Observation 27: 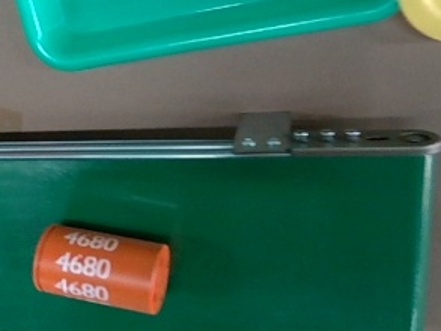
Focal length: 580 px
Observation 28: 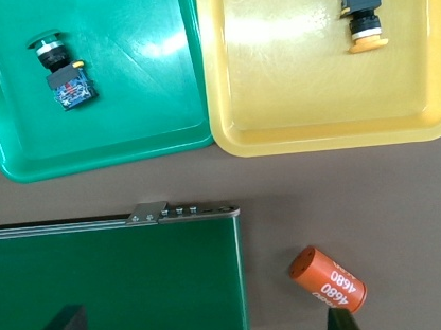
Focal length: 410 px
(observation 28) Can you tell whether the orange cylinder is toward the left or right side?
right

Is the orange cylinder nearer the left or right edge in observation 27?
left

